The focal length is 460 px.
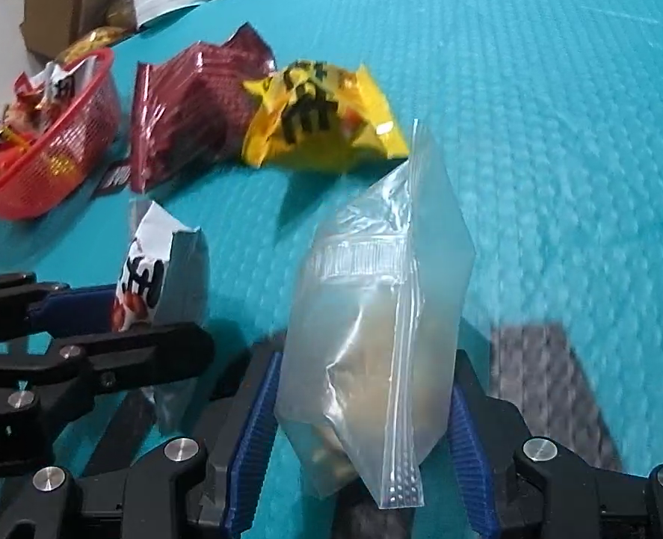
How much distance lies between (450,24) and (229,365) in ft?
0.747

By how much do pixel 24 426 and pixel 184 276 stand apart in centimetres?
7.6

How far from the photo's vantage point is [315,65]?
203mm

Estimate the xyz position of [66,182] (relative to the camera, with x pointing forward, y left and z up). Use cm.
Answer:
(28.9, 19.3, 5.9)

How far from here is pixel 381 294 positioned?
9.6 centimetres

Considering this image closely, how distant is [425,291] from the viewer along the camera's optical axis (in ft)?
0.318

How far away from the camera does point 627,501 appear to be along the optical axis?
61 millimetres

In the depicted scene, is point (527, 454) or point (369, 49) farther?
point (369, 49)

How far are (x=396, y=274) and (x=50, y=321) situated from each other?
0.448ft

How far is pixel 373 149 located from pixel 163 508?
162mm

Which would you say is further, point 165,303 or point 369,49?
point 369,49

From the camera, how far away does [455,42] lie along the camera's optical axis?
9.20 inches

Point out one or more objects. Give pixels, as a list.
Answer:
- clear bag (379, 321)

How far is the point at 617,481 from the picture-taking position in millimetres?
66

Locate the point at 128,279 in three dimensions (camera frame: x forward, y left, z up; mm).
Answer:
(142, 67, -4)

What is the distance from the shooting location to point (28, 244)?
29.7cm

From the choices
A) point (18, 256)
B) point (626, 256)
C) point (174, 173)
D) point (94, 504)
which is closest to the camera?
point (94, 504)

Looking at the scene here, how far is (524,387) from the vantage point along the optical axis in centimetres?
12.8
